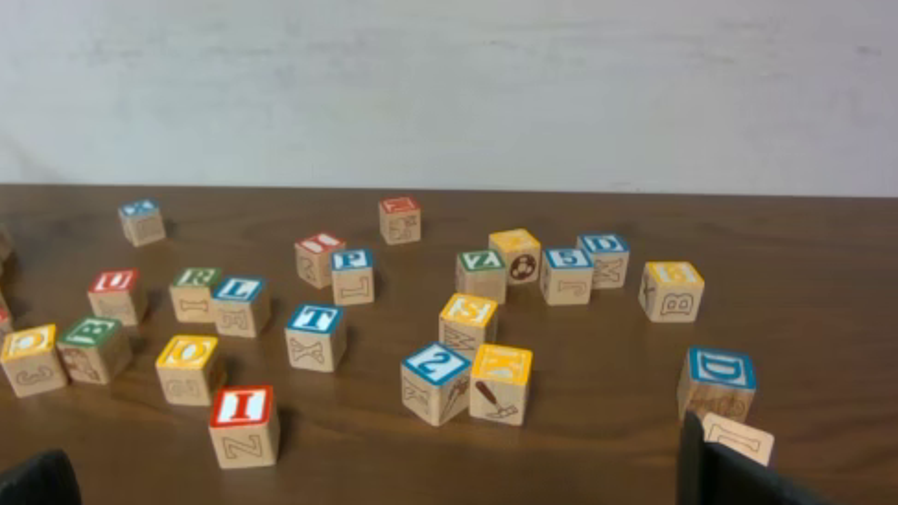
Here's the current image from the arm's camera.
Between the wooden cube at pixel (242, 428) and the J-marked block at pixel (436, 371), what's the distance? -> Straight line: 10.5 cm.
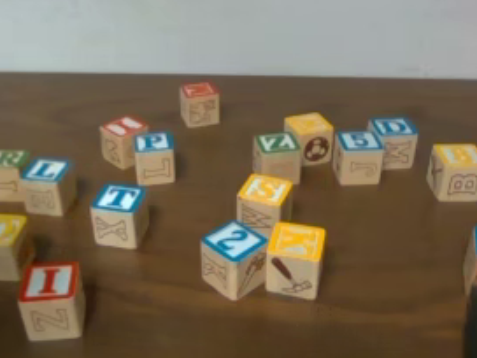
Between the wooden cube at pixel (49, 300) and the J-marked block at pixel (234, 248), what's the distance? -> Straight line: 10.5 cm.
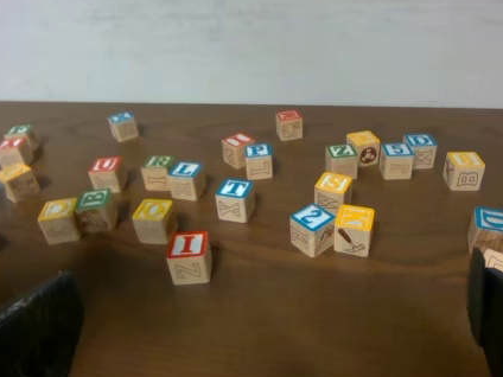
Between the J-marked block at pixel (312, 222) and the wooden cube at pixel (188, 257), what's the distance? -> Straight line: 10.5 cm.
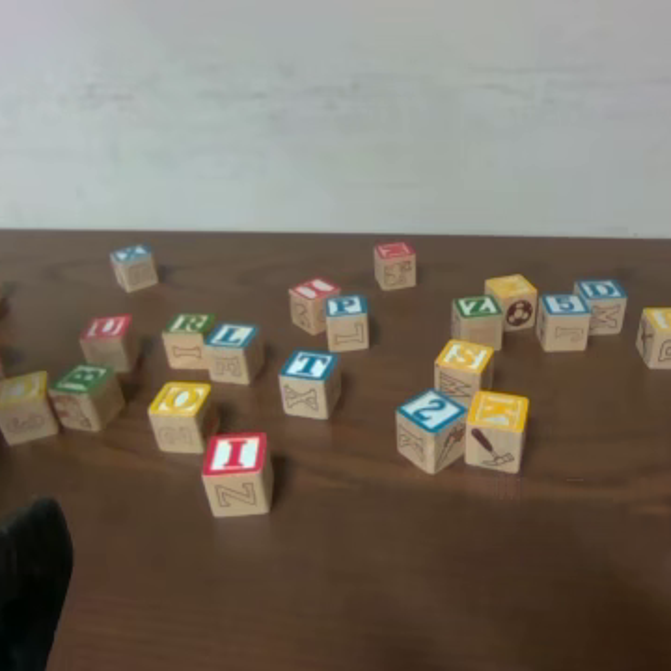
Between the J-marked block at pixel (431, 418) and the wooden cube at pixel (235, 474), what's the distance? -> Straight line: 10.5 cm.
